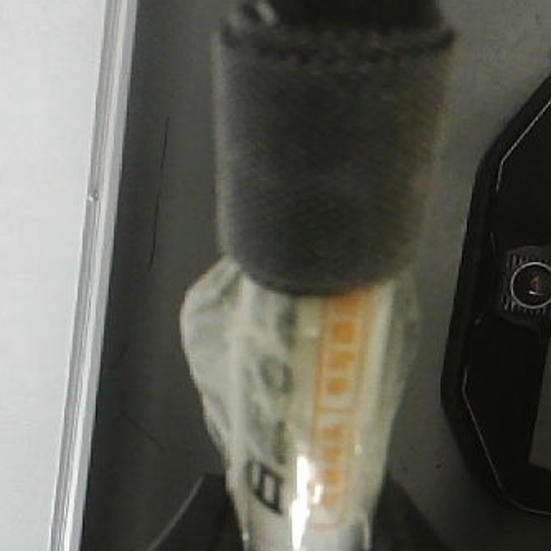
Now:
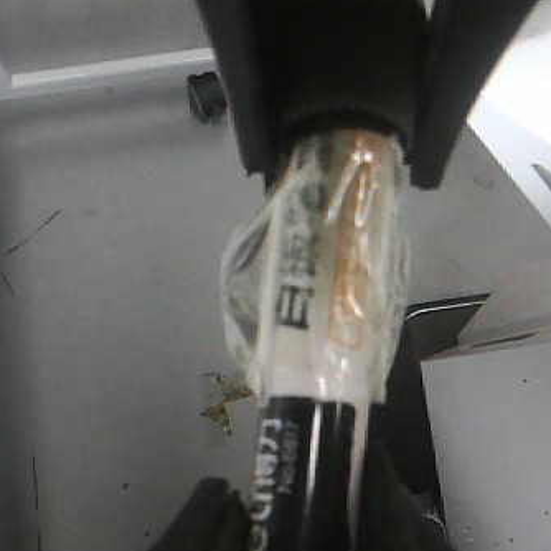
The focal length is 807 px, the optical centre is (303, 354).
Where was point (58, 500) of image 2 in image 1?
[182, 169]
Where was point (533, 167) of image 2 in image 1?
out of view
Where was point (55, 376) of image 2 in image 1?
[203, 43]
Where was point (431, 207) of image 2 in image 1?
out of view
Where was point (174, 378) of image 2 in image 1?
hidden
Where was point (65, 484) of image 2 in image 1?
[191, 155]
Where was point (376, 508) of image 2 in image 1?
on the gripper
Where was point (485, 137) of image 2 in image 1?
out of view
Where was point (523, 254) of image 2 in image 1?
out of view
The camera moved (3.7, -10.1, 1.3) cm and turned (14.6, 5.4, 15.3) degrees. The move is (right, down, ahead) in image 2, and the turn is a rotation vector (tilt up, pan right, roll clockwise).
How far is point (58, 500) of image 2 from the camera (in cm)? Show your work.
Same point in image 1: (182, 169)
Lens distortion: small
Without the rotation = (182, 169) rotated by (-14.6, -5.4, -15.3) degrees = (89, 422)
Shift in y = 422 - 500 = -78 px
Pixels from centre = 422 - 354 = 68 px
Depth = (focal length * move down - pixels from centre * move ahead) / shift = (807 * (-10.1) - 68 * 1.3) / (-78) = (-8150.7 - 88.4) / (-78) = -8239.1 / (-78) = 105.6 cm
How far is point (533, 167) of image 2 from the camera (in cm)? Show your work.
Same point in image 1: out of view, so can't triangulate
Estimated depth ≈ 39.8 cm
